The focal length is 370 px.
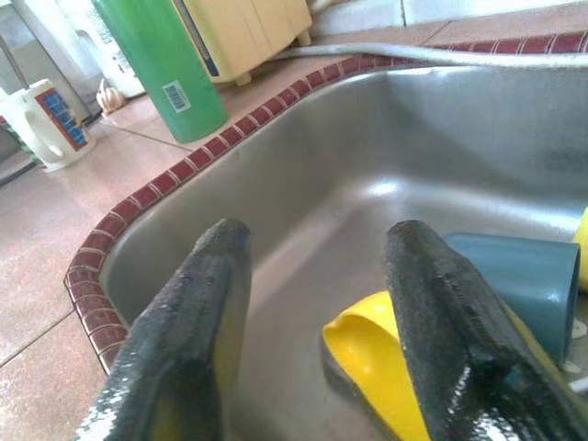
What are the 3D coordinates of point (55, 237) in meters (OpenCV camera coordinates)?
(-0.194, 0.017, 0.301)

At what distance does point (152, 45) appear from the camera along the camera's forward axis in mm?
309

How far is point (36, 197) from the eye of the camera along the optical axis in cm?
40.3

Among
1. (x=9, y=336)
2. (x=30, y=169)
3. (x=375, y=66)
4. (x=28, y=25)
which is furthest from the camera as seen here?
(x=28, y=25)

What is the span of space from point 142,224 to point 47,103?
25.2 centimetres

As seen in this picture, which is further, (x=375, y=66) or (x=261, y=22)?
(x=261, y=22)

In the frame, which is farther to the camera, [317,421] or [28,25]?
[28,25]

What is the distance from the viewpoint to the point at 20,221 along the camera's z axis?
364 mm

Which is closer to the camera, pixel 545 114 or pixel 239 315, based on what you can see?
pixel 239 315

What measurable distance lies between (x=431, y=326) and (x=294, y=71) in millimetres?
395

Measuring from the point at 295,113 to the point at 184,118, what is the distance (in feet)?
0.356

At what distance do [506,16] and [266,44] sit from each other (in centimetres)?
23.4

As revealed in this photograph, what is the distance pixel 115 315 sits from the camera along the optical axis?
21.1cm

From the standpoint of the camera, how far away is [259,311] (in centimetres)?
36.3

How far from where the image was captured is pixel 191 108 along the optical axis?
33.9 centimetres

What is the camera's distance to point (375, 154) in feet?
1.312

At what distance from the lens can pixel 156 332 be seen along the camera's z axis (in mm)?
60

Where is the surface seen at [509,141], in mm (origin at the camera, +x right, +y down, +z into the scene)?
(178, -62, 304)

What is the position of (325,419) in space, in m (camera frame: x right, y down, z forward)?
(0.024, 0.149, 0.271)

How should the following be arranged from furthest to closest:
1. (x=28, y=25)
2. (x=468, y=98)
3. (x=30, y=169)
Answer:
(x=28, y=25)
(x=30, y=169)
(x=468, y=98)

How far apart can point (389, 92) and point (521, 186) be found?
0.146m

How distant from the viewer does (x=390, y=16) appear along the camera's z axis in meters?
0.406

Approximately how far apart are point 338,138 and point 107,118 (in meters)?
0.395
